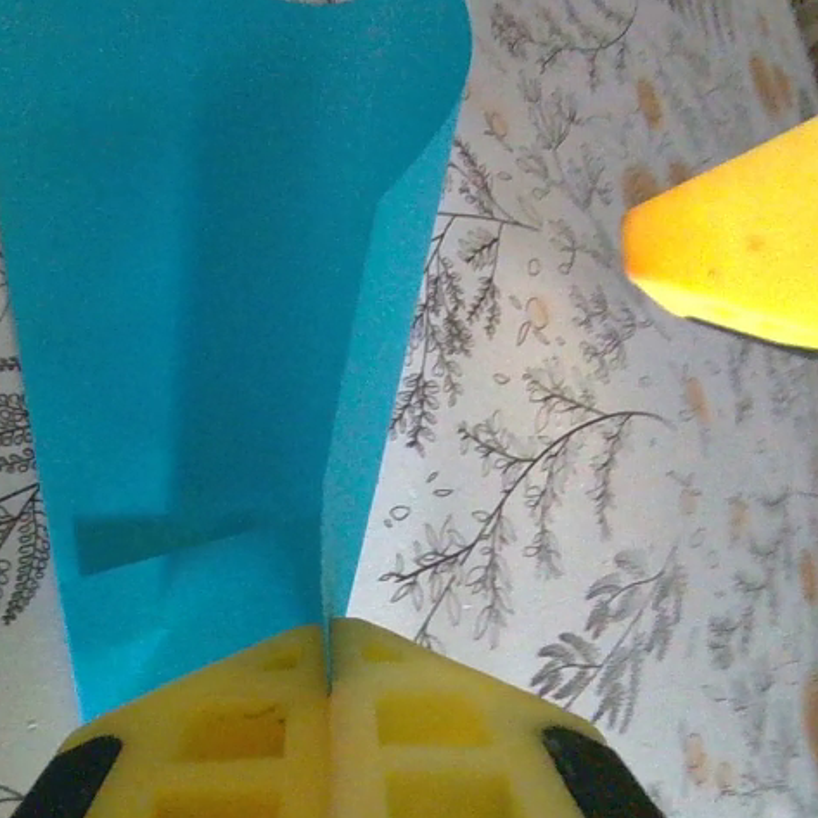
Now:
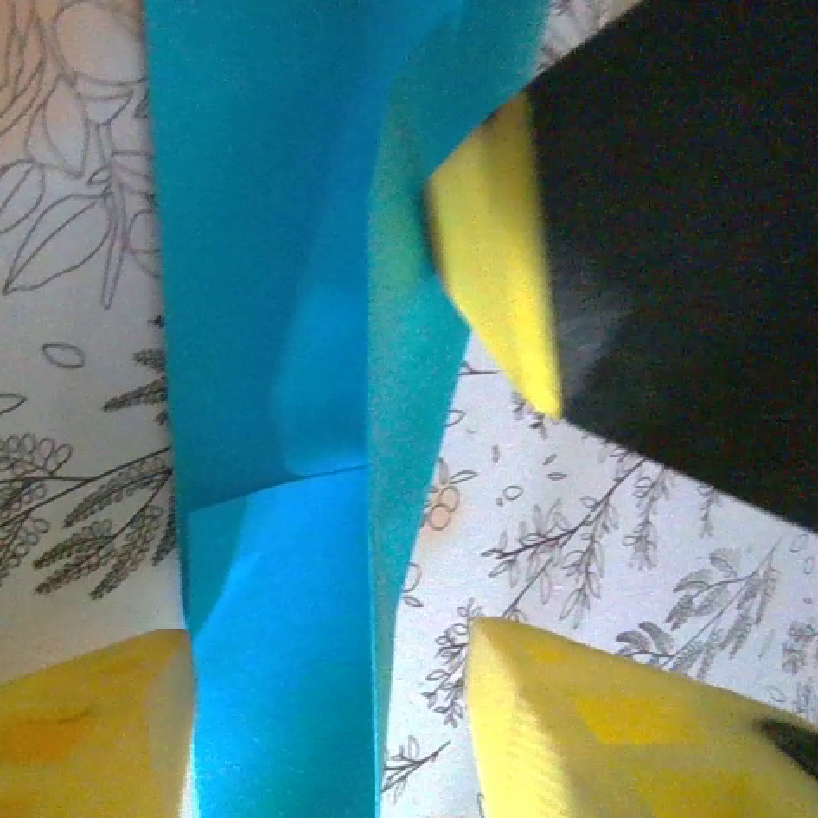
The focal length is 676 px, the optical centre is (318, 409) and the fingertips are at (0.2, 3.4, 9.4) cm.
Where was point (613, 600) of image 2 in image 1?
[527, 614]
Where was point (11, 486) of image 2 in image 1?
out of view
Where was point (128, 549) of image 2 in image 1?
out of view
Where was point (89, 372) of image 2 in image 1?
out of view
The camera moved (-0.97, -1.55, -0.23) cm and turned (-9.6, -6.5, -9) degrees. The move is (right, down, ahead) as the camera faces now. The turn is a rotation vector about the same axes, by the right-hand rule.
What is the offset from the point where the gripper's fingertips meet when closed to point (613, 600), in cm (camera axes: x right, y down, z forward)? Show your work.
In image 1: (527, 614)
Lens distortion: small
With the camera's turn undone = (527, 614) rotated by (9.6, 6.5, 9) degrees = (577, 537)
Shift in y = 537 - 600 = -63 px
Pixels from centre = 537 - 409 = 128 px
Depth = (focal length * move down - pixels from centre * move ahead) / shift = (676 * (-1.55) - 128 * (-0.23)) / (-63) = (-1047.8 - (-29.44)) / (-63) = -1018.36 / (-63) = 16.2 cm
Right of the camera = (x - centre x) * depth / focal length = (613 - 318) * 16.2 / 676 = 7.1 cm
Down from the camera = (y - centre y) * depth / focal length = (600 - 409) * 16.2 / 676 = 4.6 cm
Offset = (right, down, depth) - fingertips = (7.1, 4.6, 16.2) - (0.2, 3.4, 9.4) = (6.9, 1.2, 6.8) cm
Between the fingers? no
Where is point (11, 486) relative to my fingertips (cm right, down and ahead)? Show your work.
In image 1: out of view, so can't triangulate
Depth ~ 8.7 cm
Right of the camera = (x - centre x) * depth / focal length = (11 - 318) * 8.7 / 676 = -4.0 cm
Down from the camera = (y - centre y) * depth / focal length = (486 - 409) * 8.7 / 676 = 1.0 cm
Offset = (right, down, depth) - fingertips = (-4.0, 1.0, 8.7) - (0.2, 3.4, 9.4) = (-4.2, -2.4, -0.7) cm
Between the fingers? no
